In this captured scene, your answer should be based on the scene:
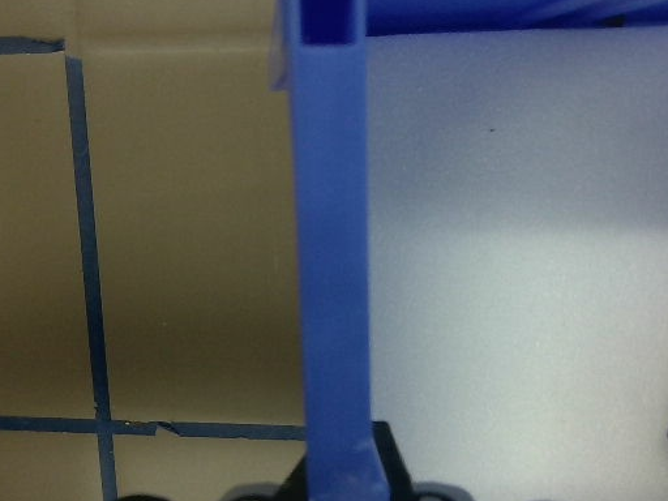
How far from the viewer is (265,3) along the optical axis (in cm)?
32.5

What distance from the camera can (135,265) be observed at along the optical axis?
35.5 cm

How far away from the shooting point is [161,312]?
1.181 ft

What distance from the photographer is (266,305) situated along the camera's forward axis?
0.358 metres

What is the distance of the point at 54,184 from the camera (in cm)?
34.7

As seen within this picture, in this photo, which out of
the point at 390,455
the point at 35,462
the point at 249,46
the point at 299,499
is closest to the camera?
the point at 299,499

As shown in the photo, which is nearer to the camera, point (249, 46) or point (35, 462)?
point (249, 46)

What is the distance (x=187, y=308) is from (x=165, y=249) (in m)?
0.038

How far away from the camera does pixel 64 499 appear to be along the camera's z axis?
0.386 metres

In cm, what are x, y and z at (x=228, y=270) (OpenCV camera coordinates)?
(-6.2, 1.2, 35.4)

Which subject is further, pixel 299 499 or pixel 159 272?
pixel 159 272

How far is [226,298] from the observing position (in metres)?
0.358

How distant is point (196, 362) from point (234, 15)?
20.3cm

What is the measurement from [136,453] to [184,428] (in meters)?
0.036

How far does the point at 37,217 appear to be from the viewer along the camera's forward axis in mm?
351

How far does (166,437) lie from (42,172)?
0.178 m

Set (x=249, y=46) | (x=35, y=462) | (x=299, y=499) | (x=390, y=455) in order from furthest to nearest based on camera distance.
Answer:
1. (x=35, y=462)
2. (x=249, y=46)
3. (x=390, y=455)
4. (x=299, y=499)

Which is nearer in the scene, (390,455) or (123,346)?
(390,455)

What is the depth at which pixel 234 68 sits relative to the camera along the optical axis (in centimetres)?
33.2

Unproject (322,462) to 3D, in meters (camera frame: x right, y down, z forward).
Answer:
(-0.002, 0.036, 0.104)

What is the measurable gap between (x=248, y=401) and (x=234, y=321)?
0.051 meters

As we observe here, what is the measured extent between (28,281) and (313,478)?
0.313 metres

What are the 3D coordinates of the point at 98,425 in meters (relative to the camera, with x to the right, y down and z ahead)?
(-0.148, 0.111, 0.376)
